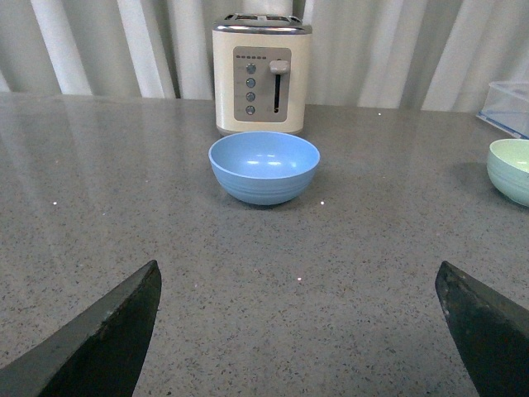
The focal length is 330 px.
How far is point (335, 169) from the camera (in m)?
0.501
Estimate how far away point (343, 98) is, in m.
0.777
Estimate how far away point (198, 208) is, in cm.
40.2
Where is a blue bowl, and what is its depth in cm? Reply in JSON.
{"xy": [263, 165], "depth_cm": 46.8}
